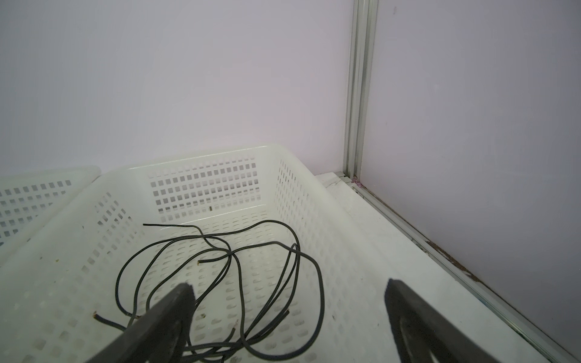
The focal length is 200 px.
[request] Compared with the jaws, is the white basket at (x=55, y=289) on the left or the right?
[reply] Left
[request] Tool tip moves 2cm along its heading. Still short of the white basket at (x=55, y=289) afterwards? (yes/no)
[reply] Yes
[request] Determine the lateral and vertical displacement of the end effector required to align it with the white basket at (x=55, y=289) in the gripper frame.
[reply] Left 19.0cm, then down 6.7cm
